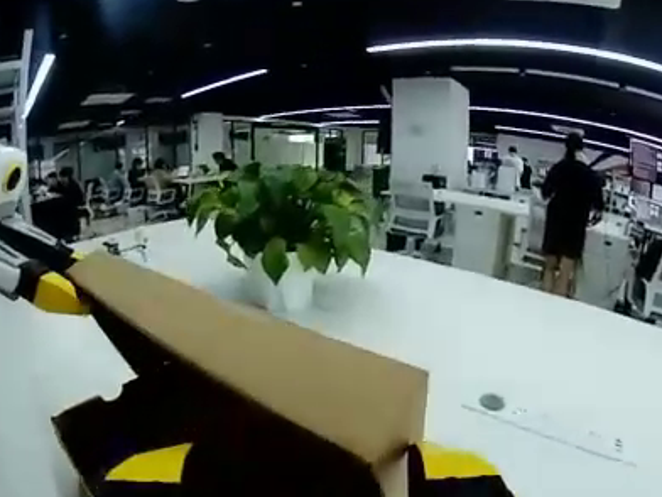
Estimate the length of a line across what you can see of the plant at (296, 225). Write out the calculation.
True span ≈ 35.5 cm
Opposite edges: (188, 216), (370, 232)
Apparent span = sqrt((370 - 188)^2 + (232 - 216)^2) = 183 px
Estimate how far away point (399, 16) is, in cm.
277.5
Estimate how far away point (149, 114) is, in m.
5.559
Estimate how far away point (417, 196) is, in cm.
311.9
